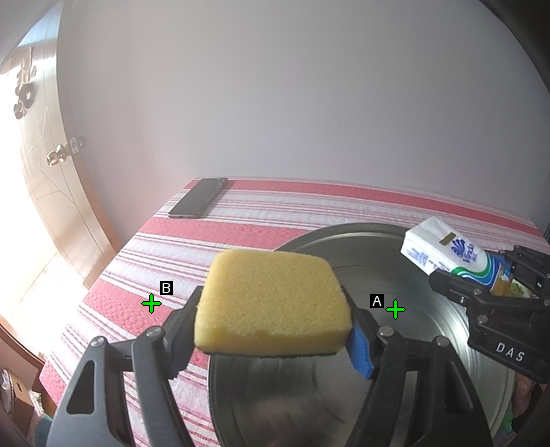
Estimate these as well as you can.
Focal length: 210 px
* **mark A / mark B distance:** 277 mm.
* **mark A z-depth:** 181 mm.
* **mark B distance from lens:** 219 mm.
